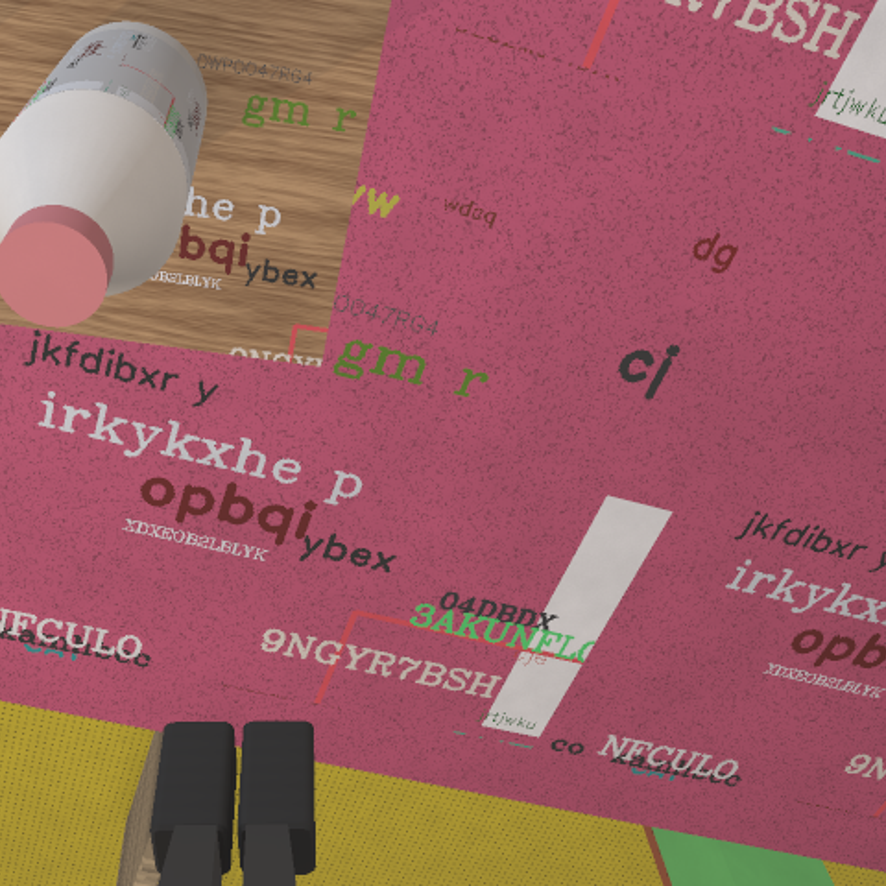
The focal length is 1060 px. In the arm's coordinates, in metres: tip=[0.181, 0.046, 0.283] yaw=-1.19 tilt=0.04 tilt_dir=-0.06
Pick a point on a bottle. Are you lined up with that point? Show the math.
Bottle: pixel (95, 174)
Where the gripper would land: (269, 78)
Offset right in the picture ≈ -0.047 m
Offset up in the picture ≈ 0.009 m (measured in the arm's xy plane; from this camera angle, the point appears below the landing spot)
Picture right, in the arm's axes = (cos(yaw), sin(yaw)) = (cos(-1.19), sin(-1.19)) = (0.372, -0.928)
Picture up, in the arm's axes = (-sin(yaw), cos(yaw)) = (0.928, 0.372)
Move = offset right × picture right + offset up × picture up = -0.047 × (0.372, -0.928) + 0.009 × (0.928, 0.372) = (-0.009, 0.047) m
New position = tip + move = (0.181, 0.046) + (-0.009, 0.047) = (0.172, 0.093) m
Length of the move = √((-0.009)² + 0.047²) = 0.048 m
Lined up (within 0.02 m)? 0.048 ≥ 0.02, so no
